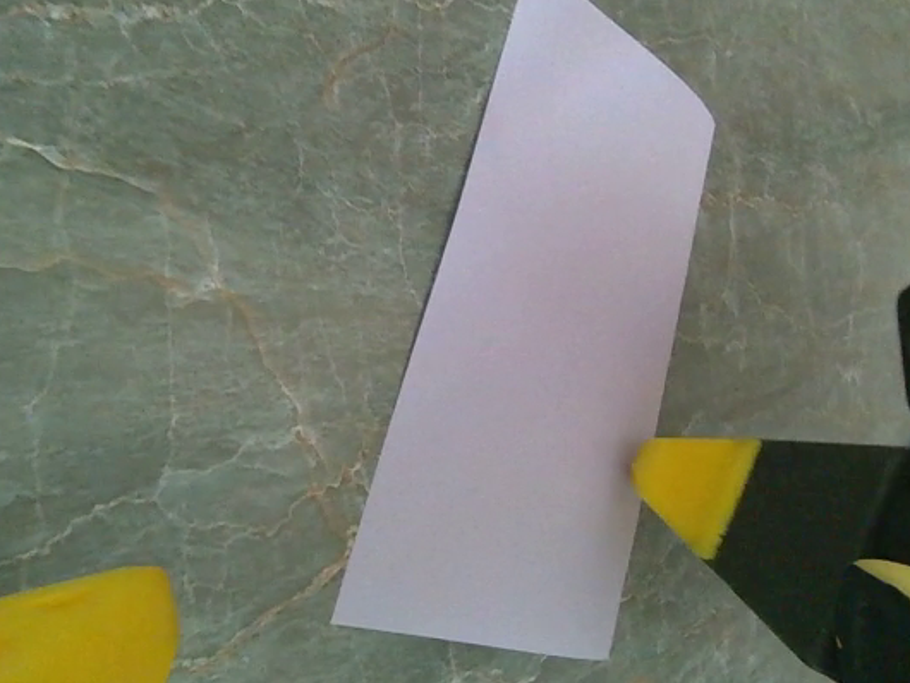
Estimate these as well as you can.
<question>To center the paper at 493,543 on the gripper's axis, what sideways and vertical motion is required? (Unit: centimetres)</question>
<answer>left 0.2, then down 5.9</answer>
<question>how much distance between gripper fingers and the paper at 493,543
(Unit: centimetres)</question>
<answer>9.7</answer>
